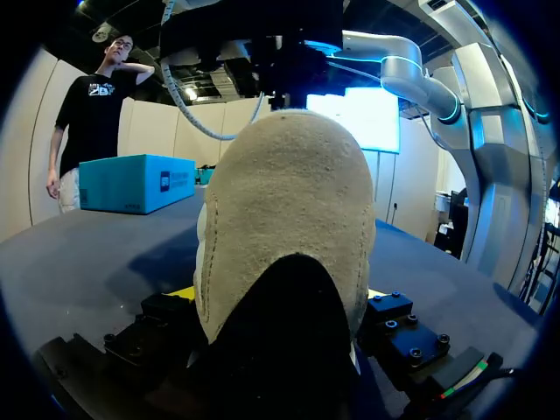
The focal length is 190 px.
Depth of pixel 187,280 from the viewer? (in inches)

6.3 inches

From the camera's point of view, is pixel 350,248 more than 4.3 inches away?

No

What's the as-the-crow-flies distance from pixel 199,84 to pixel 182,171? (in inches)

193.7 inches

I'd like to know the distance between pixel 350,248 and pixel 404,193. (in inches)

104.9 inches

